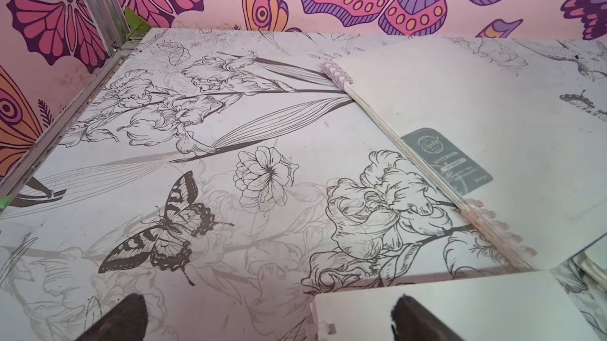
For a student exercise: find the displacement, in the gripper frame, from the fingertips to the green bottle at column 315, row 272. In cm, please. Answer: Not visible.
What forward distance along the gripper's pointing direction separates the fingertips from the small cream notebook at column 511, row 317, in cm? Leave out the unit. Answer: 3.4
